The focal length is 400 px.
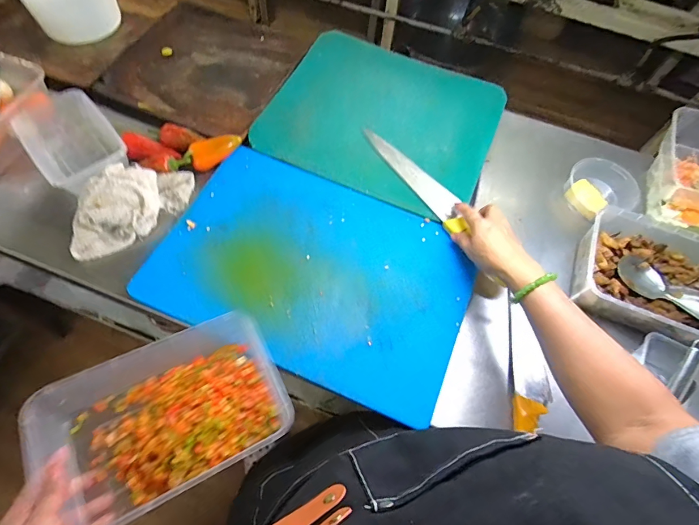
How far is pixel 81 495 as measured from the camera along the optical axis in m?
0.397

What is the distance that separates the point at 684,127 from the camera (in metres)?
0.718

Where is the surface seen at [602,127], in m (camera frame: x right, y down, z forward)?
(1.312, -0.699, 2.065)

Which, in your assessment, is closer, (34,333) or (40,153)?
(40,153)

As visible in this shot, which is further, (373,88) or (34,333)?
(34,333)

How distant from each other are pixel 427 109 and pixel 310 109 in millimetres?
212

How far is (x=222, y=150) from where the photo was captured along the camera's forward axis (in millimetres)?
663

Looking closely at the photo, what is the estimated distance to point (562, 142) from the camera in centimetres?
77.7

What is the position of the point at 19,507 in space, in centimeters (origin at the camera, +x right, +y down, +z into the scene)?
(-27.9, 20.8, 33.8)

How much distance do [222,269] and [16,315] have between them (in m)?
1.044

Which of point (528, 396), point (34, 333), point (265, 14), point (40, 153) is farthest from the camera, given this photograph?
point (265, 14)

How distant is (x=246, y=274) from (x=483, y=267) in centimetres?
33.2

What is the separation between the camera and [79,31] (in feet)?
2.512

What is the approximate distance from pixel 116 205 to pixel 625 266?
749 millimetres

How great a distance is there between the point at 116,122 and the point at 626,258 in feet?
2.803

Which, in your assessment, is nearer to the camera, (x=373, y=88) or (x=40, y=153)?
(x=40, y=153)

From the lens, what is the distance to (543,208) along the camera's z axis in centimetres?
70.2

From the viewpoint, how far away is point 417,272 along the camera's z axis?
59.7 centimetres

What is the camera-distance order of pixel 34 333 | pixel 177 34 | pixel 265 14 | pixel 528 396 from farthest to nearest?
pixel 265 14, pixel 34 333, pixel 177 34, pixel 528 396

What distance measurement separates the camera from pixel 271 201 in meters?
0.633

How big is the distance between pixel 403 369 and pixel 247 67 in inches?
24.89

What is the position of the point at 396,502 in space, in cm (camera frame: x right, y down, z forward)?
(2.7, 13.9, 23.2)

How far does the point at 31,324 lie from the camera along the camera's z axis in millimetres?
1234
